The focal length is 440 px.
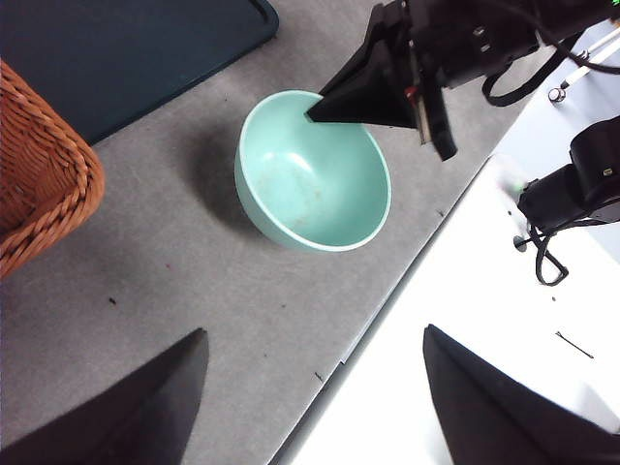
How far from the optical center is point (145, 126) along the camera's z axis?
0.349 m

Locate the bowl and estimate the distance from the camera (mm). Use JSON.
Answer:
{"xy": [315, 184], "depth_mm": 373}

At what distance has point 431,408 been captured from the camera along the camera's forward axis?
37.1 centimetres

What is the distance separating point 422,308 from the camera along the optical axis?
0.406 meters

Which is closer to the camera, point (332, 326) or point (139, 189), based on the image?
point (139, 189)

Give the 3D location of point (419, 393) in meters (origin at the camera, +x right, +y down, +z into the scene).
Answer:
(0.086, 0.135, 0.371)

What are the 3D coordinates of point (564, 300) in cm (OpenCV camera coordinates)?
(27.5, 7.6, 49.3)

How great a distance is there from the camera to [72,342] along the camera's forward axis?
10.89 inches

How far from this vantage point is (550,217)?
480 mm

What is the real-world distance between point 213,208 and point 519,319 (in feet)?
1.071

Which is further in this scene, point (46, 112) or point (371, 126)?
point (371, 126)

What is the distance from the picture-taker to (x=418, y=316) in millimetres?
401

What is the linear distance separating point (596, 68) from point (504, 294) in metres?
0.233

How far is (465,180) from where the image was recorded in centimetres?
49.6

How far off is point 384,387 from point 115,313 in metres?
0.212

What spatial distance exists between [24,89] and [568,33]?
1.050 feet

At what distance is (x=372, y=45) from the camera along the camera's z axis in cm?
31.8

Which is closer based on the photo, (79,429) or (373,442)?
(79,429)
